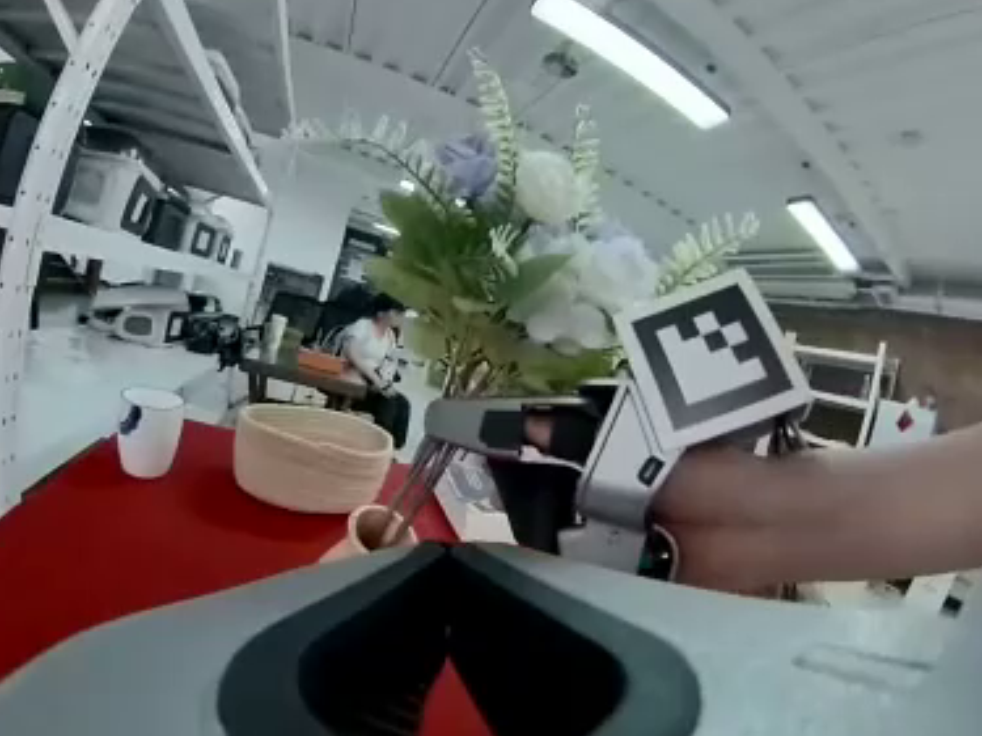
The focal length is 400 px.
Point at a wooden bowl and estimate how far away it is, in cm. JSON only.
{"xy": [302, 459], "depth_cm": 44.1}
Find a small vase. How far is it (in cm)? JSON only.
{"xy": [367, 525], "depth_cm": 25.9}
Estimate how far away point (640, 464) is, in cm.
14.5
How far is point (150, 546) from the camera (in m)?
0.297
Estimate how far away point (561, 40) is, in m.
2.036
